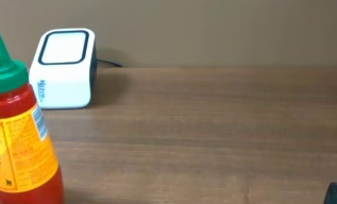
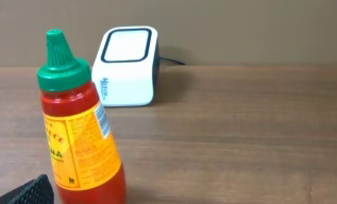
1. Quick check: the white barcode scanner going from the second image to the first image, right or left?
left
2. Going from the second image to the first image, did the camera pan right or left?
right
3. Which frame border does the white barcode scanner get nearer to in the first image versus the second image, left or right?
left
